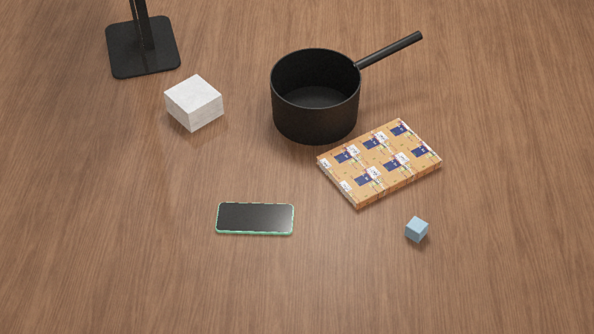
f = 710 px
is the phone at pixel x=255, y=218 closer than 0.9 m to the camera
Answer: No
Which object has the greater depth, the cube at pixel x=416, y=229 or the monitor at pixel x=154, y=41?
Answer: The monitor
What distance is the point at x=270, y=220 from the camera at? A rough figure will do.
Answer: 1.4 m
What margin of depth does the point at x=153, y=27 have over the box at pixel x=194, y=102? A rough figure will do.
Answer: 0.3 m
